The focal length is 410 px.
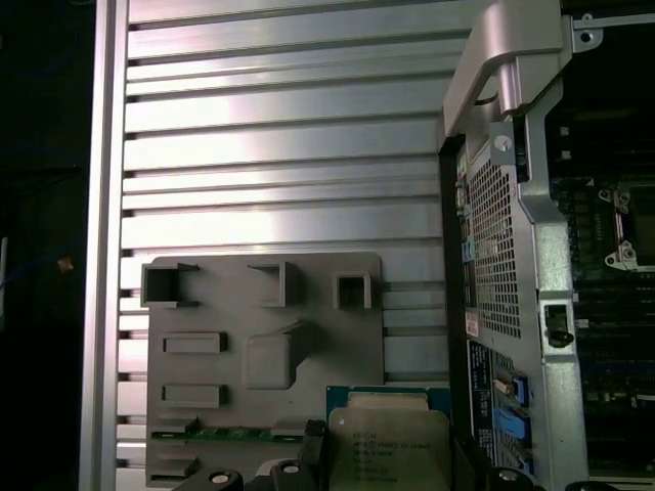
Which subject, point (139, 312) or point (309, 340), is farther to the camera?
point (139, 312)

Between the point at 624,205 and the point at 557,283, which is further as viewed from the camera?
the point at 624,205

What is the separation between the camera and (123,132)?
0.411 meters

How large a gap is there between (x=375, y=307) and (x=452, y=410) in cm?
10.8

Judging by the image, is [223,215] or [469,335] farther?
[223,215]

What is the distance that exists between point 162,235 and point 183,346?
0.363 ft

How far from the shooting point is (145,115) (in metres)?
0.411

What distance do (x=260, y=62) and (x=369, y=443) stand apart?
1.242 ft

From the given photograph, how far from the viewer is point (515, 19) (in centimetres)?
20.6

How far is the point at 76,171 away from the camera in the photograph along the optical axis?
126.5cm

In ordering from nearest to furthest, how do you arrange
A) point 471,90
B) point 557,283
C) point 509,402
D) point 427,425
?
point 427,425 < point 557,283 < point 471,90 < point 509,402

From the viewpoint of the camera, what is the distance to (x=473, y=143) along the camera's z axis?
306 millimetres

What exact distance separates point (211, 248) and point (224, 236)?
0.017m

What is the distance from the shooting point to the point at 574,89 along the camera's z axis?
27.8cm

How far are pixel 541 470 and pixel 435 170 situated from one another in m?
0.254

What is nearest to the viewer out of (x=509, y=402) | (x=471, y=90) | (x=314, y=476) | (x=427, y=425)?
(x=314, y=476)

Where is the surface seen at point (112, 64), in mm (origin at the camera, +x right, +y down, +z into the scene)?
(-226, -194, 419)

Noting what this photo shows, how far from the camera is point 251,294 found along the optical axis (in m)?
0.373

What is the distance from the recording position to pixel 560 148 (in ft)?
1.080

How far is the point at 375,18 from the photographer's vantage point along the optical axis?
0.392 metres

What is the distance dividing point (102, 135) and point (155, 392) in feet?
0.860

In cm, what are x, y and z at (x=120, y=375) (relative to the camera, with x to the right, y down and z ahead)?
(-20.1, 12.1, 38.8)

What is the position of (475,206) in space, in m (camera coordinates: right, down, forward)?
(0.109, -0.033, 0.300)
